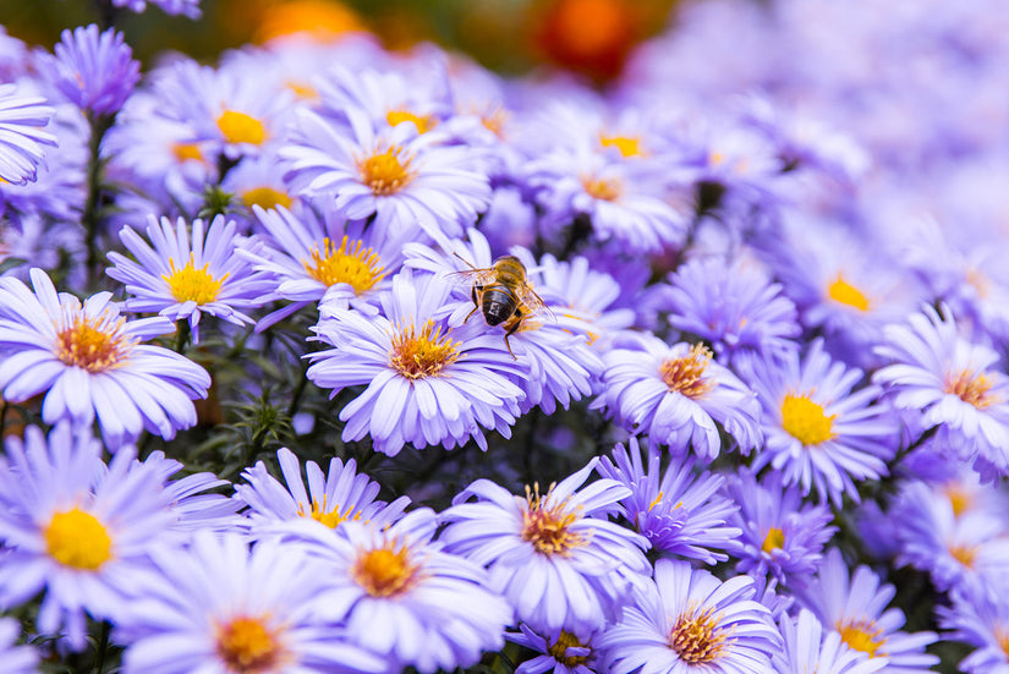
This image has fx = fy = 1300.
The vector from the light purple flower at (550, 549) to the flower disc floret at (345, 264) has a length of five centimetres.
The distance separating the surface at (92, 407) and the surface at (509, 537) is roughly six centimetres.
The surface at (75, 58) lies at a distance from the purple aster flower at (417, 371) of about eight centimetres.
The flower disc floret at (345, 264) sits twenty centimetres from the camera.
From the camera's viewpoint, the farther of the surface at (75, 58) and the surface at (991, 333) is the surface at (991, 333).
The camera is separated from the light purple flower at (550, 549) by seventeen centimetres.
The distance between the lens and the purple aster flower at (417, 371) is eighteen centimetres.
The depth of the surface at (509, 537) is seventeen centimetres.
